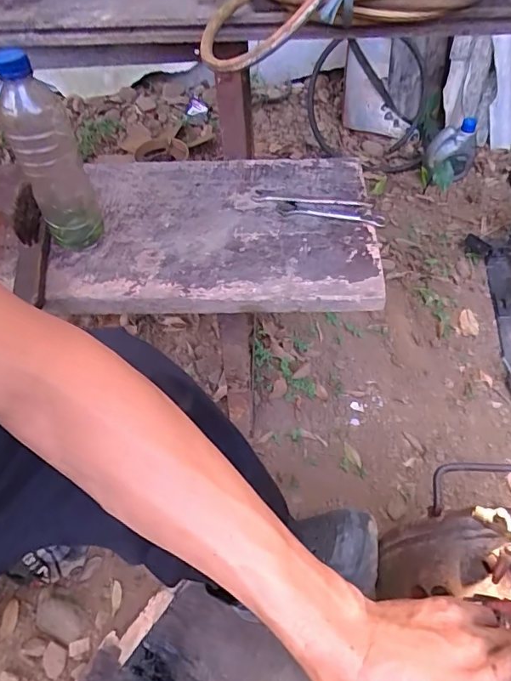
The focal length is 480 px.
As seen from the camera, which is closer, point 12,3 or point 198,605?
point 12,3

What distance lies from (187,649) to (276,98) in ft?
4.99

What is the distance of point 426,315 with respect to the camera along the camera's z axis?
106.9 cm

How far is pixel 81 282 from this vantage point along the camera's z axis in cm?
56.7

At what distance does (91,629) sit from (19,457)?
19.01 inches

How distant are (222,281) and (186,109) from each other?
1144mm

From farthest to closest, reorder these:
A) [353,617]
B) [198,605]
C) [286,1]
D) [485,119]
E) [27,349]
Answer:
[485,119] > [198,605] > [286,1] > [353,617] > [27,349]

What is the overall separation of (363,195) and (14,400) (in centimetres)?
52.3

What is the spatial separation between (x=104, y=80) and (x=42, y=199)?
1243 millimetres

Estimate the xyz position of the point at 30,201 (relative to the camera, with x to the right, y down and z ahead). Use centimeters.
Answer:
(-26.7, -16.5, 56.6)

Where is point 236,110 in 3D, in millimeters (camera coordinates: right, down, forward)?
(-27, -336, 686)

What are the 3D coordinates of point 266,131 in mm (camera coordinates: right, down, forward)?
(35, -659, 1477)

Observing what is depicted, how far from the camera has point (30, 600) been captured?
2.462 feet

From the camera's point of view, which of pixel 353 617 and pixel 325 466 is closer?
pixel 353 617

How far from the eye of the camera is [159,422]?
0.29 meters

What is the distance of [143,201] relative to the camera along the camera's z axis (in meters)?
0.65

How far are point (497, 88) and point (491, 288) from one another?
647mm

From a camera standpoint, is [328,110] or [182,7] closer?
[182,7]

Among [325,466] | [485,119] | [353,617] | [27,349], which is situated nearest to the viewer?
[27,349]

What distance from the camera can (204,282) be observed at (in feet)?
1.84

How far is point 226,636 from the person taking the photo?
70.7 centimetres

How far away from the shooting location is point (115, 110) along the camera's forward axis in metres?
1.50

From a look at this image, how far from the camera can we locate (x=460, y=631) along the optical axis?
0.965 ft
